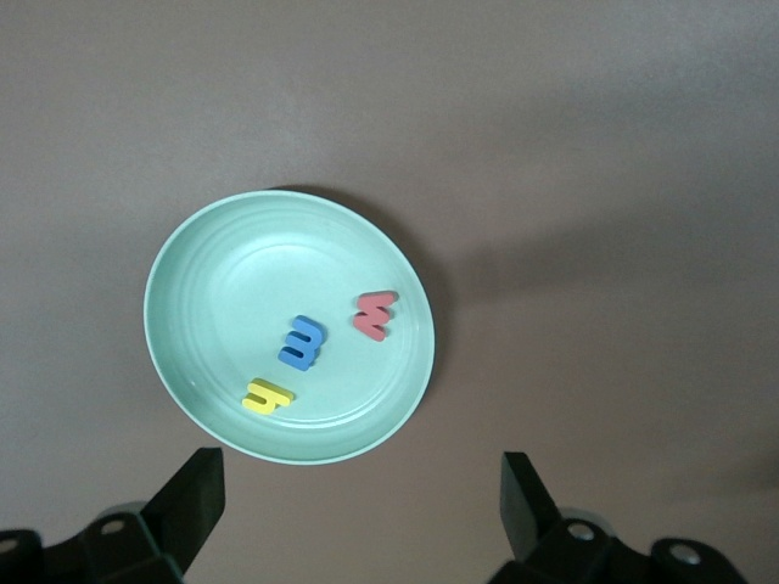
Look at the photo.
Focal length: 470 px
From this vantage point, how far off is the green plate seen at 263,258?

Approximately 32.4 cm.

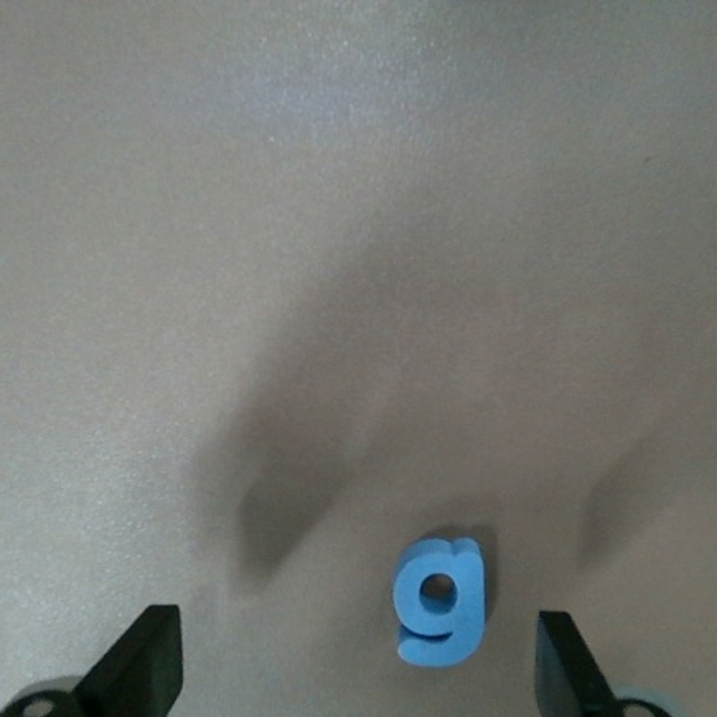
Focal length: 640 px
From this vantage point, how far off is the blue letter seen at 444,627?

Approximately 16.5 cm.

